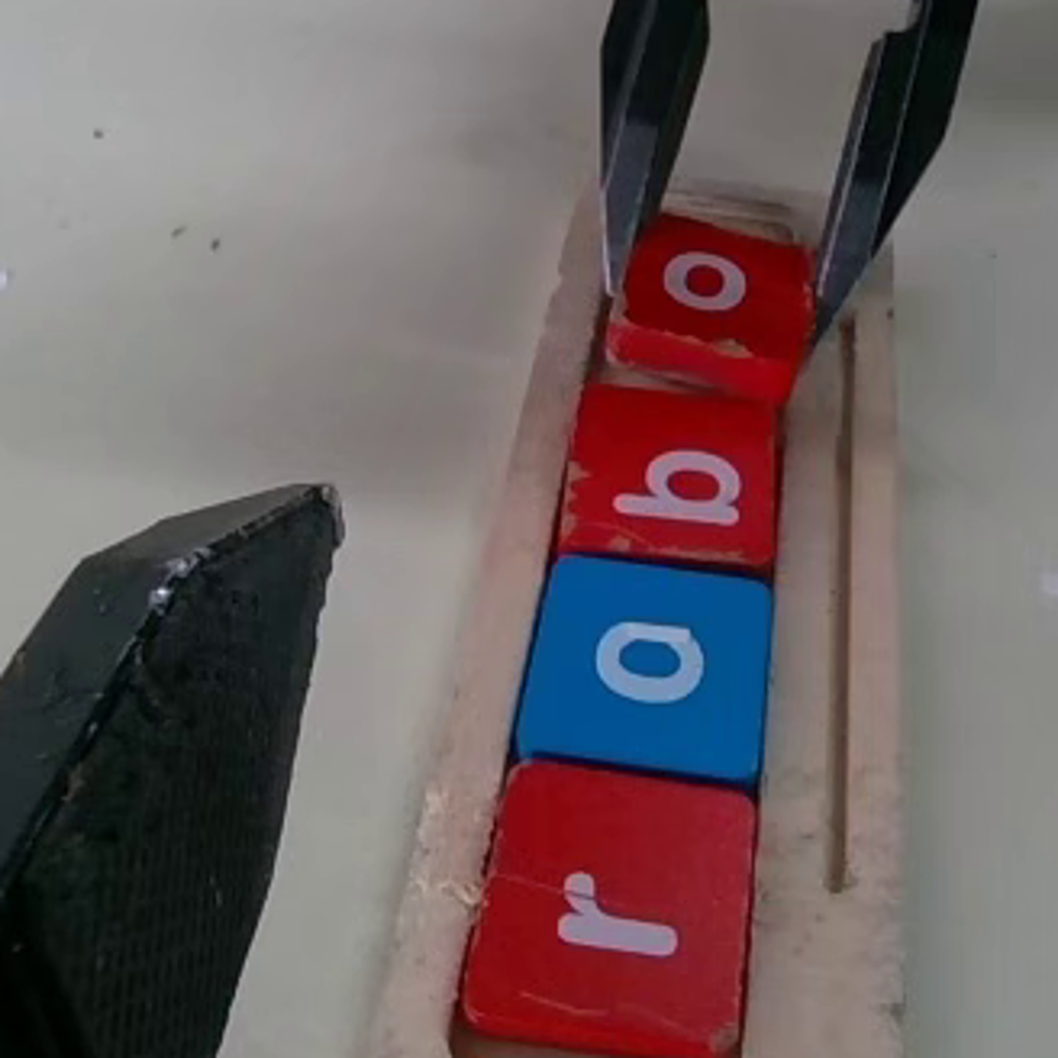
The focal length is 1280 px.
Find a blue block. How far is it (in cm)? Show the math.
Location: (649, 659)
Opposite edges: (535, 656), (765, 682)
Span in the image = sqrt((765 - 535)^2 + (682 - 656)^2) = 231 px
True span: about 3.1 cm
Depth = focal length * true span / span in the image = 1280 * 3.1 / 231 = 17.2 cm
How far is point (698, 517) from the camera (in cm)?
18.5
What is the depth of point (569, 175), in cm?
24.4
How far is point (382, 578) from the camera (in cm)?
18.0
